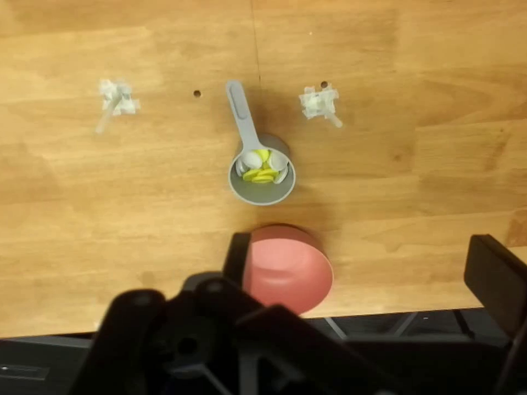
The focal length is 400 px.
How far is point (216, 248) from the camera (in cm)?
65.6
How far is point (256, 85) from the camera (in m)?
0.504
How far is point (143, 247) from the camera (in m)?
0.651
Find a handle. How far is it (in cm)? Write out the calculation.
Position in the image: (234, 88)
Edge pixels: (229, 81), (254, 149)
Span in the image = sqrt((254 - 229)^2 + (149 - 81)^2) = 72 px
Actual span ≈ 8.4 cm
Depth = focal length * actual span / span in the image = 400 * 8.4 / 72 = 46.7 cm
